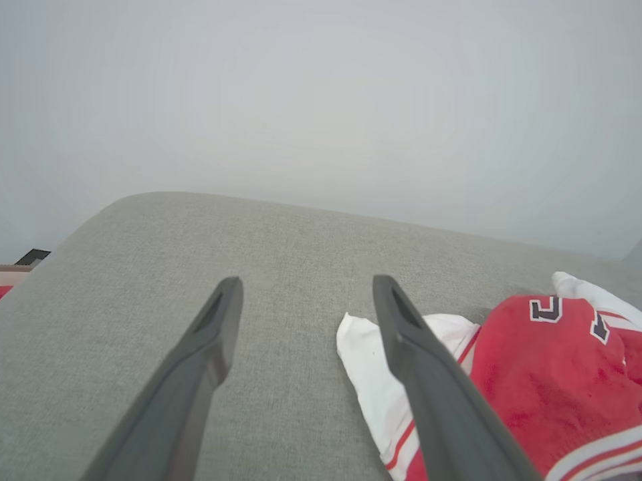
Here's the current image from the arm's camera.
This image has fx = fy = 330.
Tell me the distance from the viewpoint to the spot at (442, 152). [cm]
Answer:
57.5
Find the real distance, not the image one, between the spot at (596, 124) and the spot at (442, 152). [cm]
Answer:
25.3
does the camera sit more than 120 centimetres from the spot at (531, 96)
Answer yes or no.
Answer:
No
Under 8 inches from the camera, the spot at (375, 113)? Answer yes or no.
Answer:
No
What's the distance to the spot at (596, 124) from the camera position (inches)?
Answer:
21.2
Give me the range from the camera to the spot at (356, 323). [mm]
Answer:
274
